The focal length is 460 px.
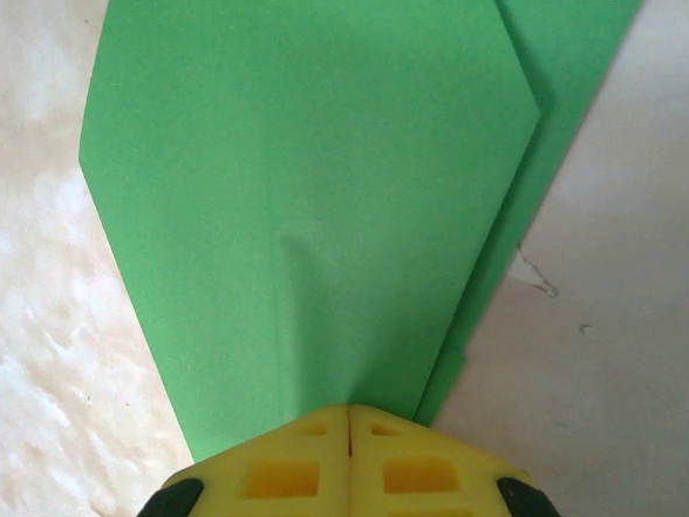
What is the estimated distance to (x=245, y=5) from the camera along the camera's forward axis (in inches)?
3.29

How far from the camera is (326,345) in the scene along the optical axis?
90mm

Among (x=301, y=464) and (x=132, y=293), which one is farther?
(x=132, y=293)

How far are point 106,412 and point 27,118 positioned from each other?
8.3cm

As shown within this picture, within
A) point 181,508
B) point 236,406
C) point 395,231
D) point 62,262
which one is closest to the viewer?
point 181,508

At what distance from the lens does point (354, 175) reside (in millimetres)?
80

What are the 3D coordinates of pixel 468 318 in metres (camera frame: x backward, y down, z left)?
(-0.079, 0.010, -0.021)

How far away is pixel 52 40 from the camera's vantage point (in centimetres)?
11.2

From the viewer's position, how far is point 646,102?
2.46 inches

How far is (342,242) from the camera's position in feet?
0.274

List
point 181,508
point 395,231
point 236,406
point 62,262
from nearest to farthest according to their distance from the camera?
point 181,508 → point 395,231 → point 236,406 → point 62,262

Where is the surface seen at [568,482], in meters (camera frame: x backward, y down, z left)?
(-0.077, 0.038, -0.038)

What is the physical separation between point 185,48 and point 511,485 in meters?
0.096

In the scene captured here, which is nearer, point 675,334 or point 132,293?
point 675,334

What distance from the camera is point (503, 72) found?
0.067 metres

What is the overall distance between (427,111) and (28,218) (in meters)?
0.118

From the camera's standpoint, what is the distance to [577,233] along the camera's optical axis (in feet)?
0.228

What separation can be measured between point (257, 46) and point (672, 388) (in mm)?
89

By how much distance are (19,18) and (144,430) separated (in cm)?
11.2

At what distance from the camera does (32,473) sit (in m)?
0.155

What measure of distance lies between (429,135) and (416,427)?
0.162 ft

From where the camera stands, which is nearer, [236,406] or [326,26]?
[326,26]

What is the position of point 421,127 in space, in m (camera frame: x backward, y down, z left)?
(-0.074, -0.021, -0.012)
